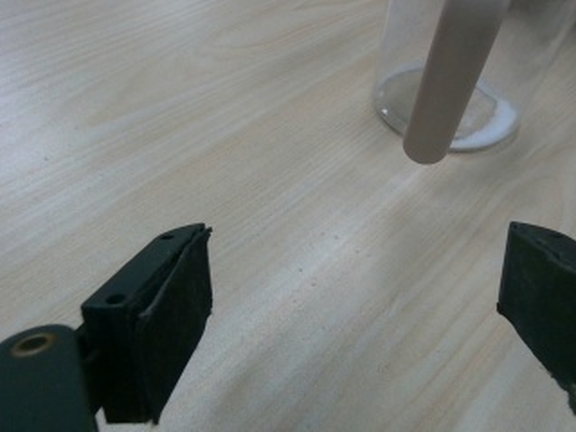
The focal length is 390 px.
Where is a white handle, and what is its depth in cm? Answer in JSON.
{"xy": [459, 26], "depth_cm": 11.7}
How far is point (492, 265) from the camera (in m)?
0.16
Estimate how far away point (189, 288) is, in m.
0.08
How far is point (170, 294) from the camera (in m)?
0.07
